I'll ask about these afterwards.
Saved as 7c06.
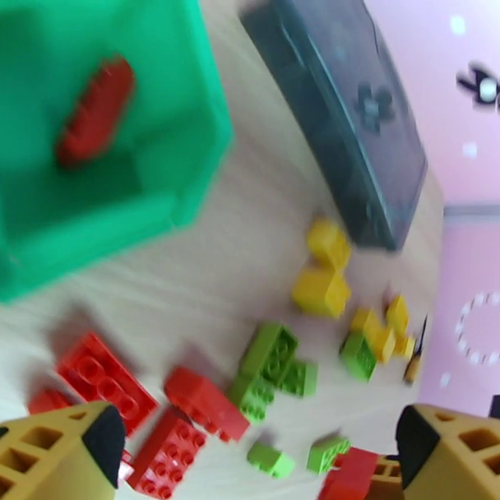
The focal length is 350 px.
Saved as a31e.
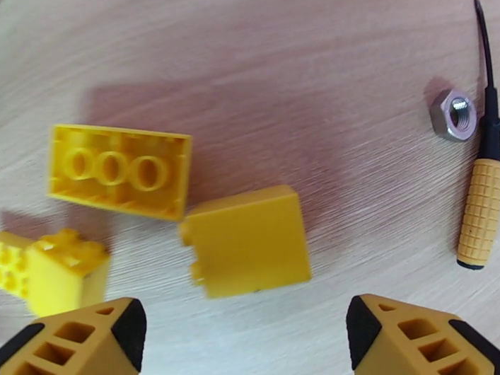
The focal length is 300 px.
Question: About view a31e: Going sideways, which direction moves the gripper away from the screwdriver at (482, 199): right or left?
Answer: left

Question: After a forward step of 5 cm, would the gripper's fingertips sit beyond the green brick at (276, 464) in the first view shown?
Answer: nope

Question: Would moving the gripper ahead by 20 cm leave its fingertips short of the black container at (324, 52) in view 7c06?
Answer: yep

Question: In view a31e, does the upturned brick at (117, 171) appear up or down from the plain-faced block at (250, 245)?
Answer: up

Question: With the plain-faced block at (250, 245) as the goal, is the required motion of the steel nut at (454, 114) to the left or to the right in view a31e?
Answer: left

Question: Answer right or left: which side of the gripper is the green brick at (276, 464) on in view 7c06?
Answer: right

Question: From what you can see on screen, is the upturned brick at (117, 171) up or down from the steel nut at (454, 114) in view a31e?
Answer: down

